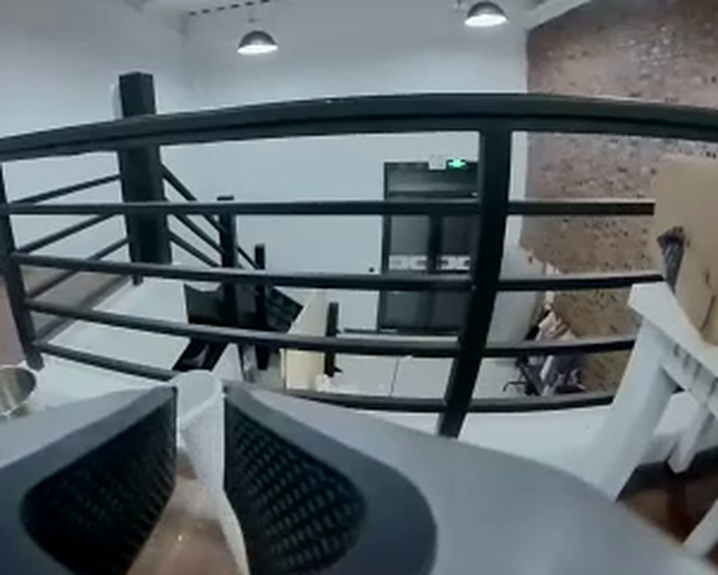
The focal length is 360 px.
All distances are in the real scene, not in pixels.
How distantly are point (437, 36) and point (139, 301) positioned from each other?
5.843 meters

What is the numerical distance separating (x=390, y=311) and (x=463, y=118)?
675.5 cm

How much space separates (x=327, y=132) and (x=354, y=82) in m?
5.399

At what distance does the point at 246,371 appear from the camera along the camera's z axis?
452.1cm

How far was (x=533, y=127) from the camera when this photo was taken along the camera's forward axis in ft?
2.502

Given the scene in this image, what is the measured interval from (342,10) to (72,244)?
521.7 cm

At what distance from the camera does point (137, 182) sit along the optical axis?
1625mm

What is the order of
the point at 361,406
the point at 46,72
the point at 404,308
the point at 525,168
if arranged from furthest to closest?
the point at 404,308
the point at 525,168
the point at 46,72
the point at 361,406

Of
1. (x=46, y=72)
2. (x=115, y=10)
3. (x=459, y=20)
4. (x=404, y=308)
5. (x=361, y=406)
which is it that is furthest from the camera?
(x=404, y=308)

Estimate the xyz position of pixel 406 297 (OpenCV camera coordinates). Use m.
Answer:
(0.900, 0.183, 7.334)

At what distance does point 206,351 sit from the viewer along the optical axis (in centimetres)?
303.9

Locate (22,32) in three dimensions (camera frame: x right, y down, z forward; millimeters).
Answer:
(-2424, -1965, 1473)

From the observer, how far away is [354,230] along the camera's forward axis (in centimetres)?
638.8

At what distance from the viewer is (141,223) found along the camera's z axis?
1712 mm

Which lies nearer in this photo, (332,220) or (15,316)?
(15,316)

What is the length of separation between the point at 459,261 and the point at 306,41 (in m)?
4.686

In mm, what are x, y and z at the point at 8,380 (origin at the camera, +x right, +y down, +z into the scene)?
(-972, 345, 732)

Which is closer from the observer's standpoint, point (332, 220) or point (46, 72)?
point (46, 72)

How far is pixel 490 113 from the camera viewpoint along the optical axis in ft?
2.418

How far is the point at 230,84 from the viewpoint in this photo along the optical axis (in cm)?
506.3

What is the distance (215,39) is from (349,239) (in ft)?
13.601

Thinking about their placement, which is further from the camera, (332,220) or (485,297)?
(332,220)

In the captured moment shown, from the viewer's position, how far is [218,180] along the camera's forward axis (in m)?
5.714
